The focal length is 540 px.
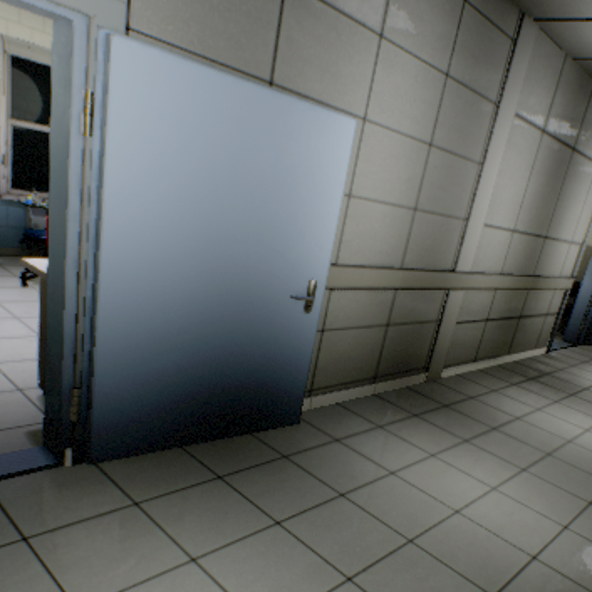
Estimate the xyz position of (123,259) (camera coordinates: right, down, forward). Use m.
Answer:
(-0.81, -0.15, 2.72)

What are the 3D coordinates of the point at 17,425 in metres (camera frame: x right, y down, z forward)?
(-1.60, 0.77, 3.23)

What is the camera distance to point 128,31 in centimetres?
262

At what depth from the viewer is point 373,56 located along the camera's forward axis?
364 centimetres

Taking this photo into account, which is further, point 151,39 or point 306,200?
point 306,200

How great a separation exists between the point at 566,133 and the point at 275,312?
14.4 ft

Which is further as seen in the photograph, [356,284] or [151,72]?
[356,284]

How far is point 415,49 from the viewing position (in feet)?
12.8

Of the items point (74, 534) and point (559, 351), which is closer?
point (74, 534)

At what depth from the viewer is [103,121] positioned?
2567mm

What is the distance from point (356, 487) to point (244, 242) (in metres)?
1.57

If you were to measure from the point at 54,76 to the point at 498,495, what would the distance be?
10.8 ft

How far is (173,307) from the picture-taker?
9.65 feet

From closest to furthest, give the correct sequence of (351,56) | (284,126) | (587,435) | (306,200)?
1. (284,126)
2. (306,200)
3. (351,56)
4. (587,435)

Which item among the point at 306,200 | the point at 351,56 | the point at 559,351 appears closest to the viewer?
the point at 306,200

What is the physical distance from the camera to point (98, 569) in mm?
2172

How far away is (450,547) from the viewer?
8.62 feet

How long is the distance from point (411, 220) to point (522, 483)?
221 cm

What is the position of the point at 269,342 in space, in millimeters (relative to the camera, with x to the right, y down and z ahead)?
(-155, 314, 3404)

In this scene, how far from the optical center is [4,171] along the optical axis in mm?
7082

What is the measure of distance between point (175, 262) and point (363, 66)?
179 cm

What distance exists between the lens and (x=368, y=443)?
3706 mm

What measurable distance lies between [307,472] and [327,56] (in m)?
2.47
